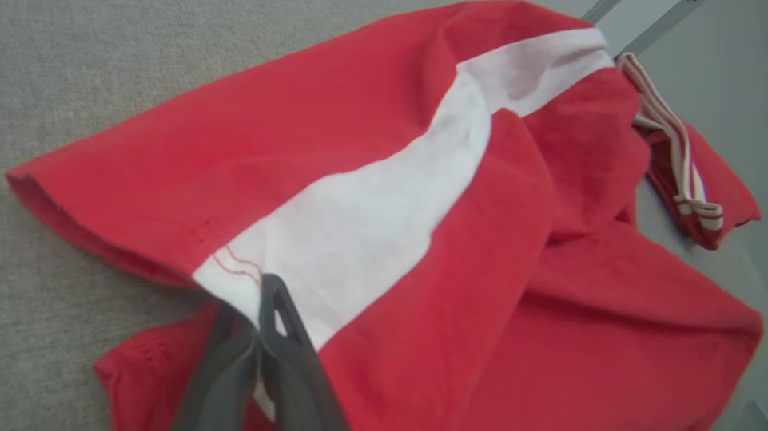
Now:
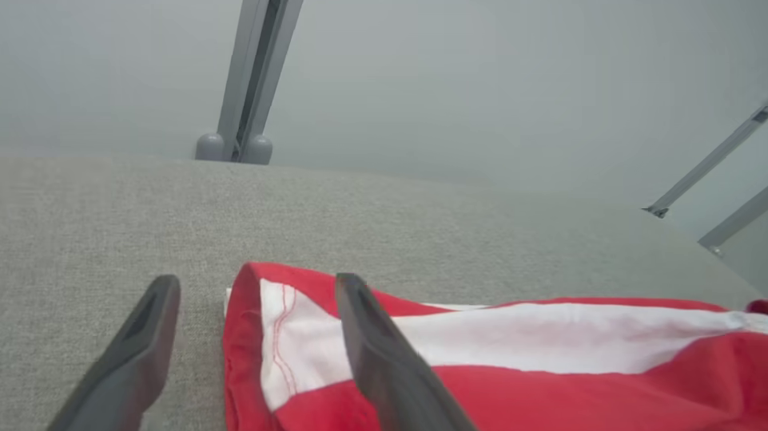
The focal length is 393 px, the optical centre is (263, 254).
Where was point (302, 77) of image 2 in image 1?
out of view
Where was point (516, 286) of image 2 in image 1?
[339, 12]
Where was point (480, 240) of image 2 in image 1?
out of view
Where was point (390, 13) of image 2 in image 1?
out of view
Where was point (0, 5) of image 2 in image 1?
out of view
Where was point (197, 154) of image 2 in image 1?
out of view
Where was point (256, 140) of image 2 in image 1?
out of view
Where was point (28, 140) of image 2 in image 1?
out of view
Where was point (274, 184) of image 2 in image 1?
out of view
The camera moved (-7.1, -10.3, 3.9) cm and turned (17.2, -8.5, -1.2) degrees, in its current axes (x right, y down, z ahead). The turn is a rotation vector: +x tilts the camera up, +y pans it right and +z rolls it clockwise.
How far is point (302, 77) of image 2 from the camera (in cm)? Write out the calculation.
Same point in image 1: out of view, so can't triangulate
Depth: about 55.0 cm
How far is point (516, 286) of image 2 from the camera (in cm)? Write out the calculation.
Same point in image 1: (339, 12)
Lens distortion: small
Without the rotation = (339, 12) rotated by (-17.2, 8.5, 1.2) degrees = (392, 149)
Parallax in y = 149 - 286 = -137 px
Pixels from centre = 149 - 254 = -105 px
Depth = (focal length * move down - pixels from centre * move ahead) / parallax = (393 * (-10.3) - (-105) * 3.9) / (-137) = (-4047.9 - (-409.5)) / (-137) = -3638.4 / (-137) = 26.6 cm
